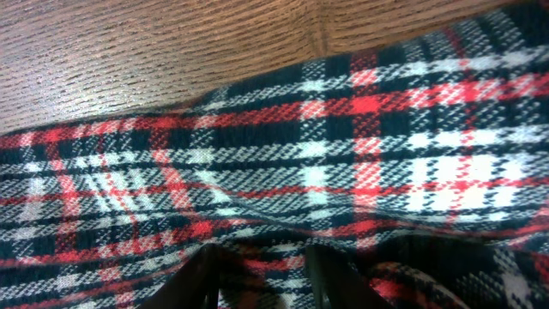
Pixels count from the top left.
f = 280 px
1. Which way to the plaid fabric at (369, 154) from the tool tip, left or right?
Right, as far as I can tell.
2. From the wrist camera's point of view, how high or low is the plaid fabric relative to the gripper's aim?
Moving 1.7 inches up aligns it.
